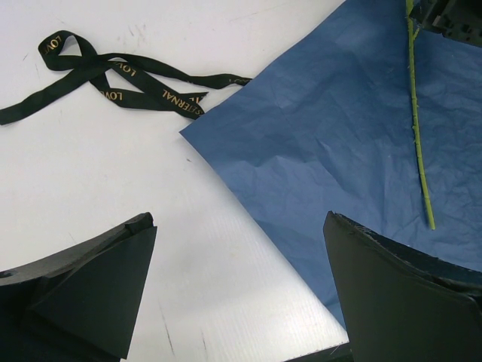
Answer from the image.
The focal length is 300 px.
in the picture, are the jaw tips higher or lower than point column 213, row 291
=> In the picture, the jaw tips appear higher than point column 213, row 291.
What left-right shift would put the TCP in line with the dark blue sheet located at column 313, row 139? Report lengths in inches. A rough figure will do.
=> About 4 inches to the right.
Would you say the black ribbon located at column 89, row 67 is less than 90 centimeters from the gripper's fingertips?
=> Yes.
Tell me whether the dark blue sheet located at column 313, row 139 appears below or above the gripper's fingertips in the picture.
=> The dark blue sheet located at column 313, row 139 appears above the gripper's fingertips in the picture.
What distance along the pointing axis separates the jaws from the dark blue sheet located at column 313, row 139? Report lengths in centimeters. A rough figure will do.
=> About 20 centimeters along the axis.
